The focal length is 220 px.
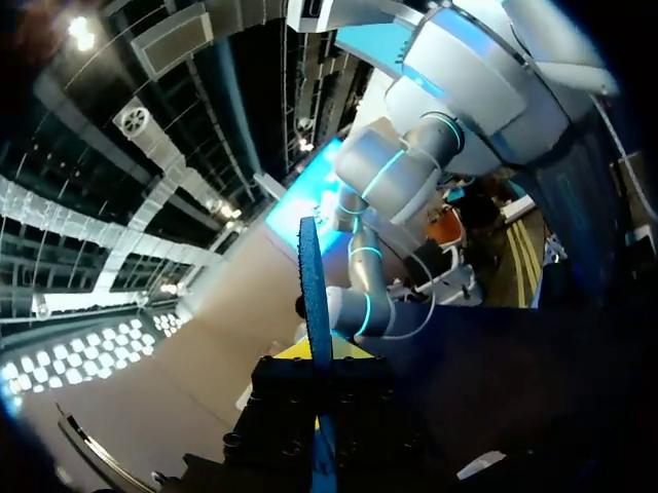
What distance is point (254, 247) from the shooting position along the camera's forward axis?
225.9 centimetres

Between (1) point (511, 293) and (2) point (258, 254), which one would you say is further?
(2) point (258, 254)

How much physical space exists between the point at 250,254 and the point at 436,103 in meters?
2.214

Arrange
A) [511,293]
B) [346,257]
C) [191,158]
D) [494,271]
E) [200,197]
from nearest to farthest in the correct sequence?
[511,293]
[494,271]
[346,257]
[191,158]
[200,197]

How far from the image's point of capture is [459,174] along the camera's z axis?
489mm

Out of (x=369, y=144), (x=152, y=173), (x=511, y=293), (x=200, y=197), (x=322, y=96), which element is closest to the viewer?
(x=369, y=144)

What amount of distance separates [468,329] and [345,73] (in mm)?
9385

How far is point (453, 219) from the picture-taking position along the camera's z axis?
1617 mm

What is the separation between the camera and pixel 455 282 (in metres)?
1.383

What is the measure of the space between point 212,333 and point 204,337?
0.127m

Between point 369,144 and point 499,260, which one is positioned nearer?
point 369,144

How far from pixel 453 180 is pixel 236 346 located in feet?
10.621

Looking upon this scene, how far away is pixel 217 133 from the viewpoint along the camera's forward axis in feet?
17.793

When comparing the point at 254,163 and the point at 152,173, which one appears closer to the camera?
the point at 152,173

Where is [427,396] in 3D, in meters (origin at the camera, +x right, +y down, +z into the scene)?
(0.258, 0.376, 0.427)

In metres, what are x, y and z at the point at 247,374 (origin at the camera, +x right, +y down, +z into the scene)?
(-1.002, 1.538, 2.286)

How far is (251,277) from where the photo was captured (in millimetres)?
2269

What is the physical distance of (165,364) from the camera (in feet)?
5.317

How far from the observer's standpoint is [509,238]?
1.513 metres

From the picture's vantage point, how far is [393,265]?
85.73 inches

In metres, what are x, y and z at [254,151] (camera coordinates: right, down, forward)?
(-2.615, -3.610, 6.933)

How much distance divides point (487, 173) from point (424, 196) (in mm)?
268

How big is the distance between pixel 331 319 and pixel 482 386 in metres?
0.383
